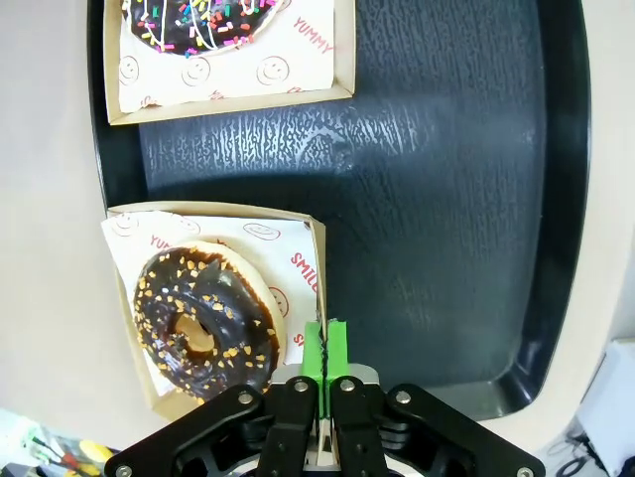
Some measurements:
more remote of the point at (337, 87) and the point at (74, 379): The point at (74, 379)
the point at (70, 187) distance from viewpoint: 0.221 m
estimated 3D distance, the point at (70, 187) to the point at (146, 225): 0.120 m
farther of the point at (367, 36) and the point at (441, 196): The point at (441, 196)
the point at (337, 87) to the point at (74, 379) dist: 0.359 m
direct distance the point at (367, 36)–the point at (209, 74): 0.088 m
